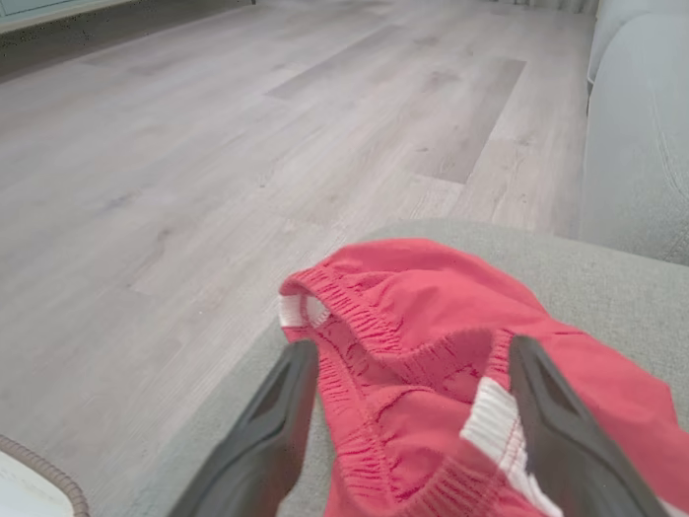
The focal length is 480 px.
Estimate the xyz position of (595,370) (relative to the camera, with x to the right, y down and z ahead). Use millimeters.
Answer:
(90, 40, 161)

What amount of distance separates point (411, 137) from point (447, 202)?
36.3 centimetres

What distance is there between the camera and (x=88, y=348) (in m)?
0.753

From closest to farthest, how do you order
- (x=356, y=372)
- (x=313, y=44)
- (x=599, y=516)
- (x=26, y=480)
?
(x=599, y=516) < (x=356, y=372) < (x=26, y=480) < (x=313, y=44)

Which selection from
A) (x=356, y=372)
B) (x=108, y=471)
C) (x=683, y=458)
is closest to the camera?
(x=683, y=458)

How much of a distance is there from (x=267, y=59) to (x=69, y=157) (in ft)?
3.048

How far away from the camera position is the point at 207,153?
4.225 feet

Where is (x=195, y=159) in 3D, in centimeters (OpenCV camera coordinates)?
(-35.7, -23.8, 125.9)

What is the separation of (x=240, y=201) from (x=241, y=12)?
6.135ft

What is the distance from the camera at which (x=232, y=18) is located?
2.477 m

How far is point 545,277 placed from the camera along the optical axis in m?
0.280

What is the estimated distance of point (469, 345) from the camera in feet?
0.593

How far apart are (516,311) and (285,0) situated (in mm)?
3085

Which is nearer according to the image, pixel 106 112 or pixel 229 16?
pixel 106 112

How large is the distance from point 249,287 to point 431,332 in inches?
27.28

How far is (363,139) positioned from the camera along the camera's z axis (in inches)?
53.80

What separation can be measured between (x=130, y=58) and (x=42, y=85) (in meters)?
0.348

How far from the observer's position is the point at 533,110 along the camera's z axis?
5.186ft

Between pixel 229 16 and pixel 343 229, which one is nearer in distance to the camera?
pixel 343 229

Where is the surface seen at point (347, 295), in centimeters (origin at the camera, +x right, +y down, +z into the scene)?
(0.2, 1.8, 23.6)

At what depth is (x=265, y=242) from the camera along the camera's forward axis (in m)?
0.972

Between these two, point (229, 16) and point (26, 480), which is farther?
point (229, 16)

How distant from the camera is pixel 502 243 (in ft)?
1.049
